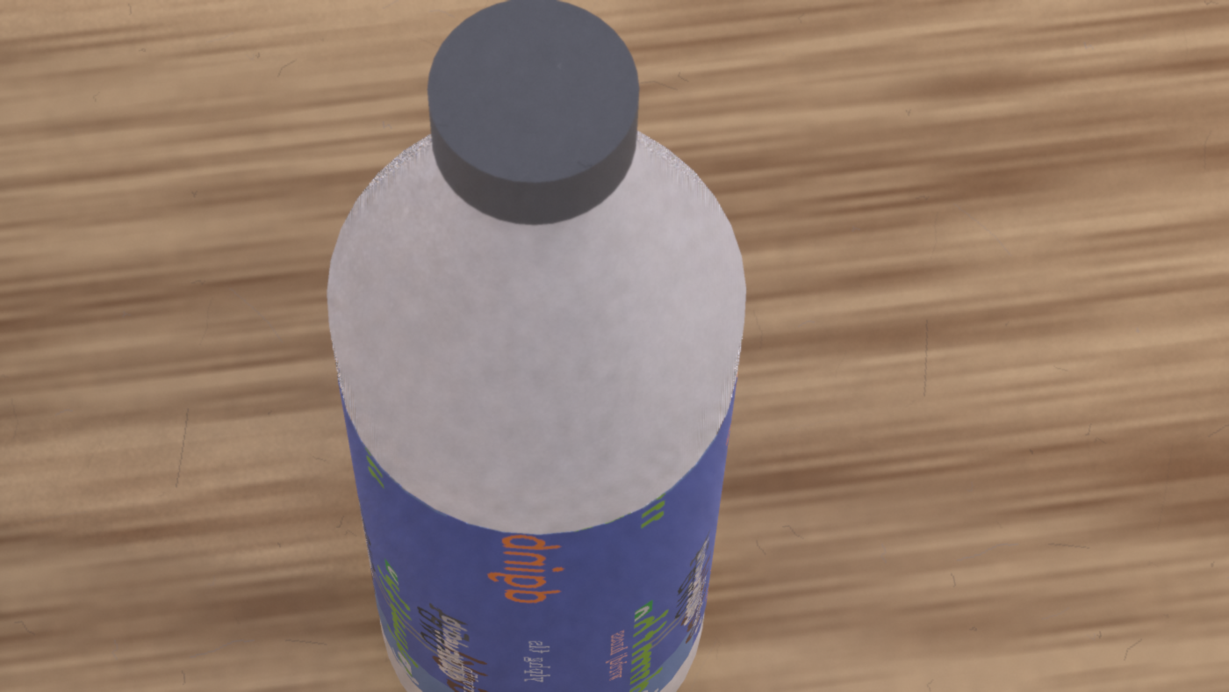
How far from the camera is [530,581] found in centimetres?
49.0

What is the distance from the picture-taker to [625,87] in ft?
1.33

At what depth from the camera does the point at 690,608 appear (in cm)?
55.1

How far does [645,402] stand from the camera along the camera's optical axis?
447 millimetres

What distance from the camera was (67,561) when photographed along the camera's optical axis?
0.60 metres

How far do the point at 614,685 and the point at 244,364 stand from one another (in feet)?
0.41

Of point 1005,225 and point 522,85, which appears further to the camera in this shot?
point 1005,225

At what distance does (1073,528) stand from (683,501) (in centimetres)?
15.1

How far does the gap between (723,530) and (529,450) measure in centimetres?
16.8

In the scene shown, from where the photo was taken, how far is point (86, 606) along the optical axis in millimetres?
599

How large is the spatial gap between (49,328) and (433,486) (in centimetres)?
19.0

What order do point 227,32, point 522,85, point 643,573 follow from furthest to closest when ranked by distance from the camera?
point 227,32 → point 643,573 → point 522,85

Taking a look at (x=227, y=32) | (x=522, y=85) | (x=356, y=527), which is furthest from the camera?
(x=227, y=32)

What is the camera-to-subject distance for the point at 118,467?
612 mm

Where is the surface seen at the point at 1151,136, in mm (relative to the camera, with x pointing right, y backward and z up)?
(122, -650, 48)

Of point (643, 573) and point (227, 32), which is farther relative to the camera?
point (227, 32)

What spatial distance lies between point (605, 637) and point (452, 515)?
64 millimetres

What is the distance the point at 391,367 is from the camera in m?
0.45

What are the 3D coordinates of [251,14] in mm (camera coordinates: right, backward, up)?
(-84, -660, 76)

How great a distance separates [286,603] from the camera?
0.60 m

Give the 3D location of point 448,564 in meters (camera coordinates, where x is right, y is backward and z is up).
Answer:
(-0.029, -0.493, -0.038)

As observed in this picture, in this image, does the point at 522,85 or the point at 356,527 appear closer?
the point at 522,85

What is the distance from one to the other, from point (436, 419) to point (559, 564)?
1.90 inches
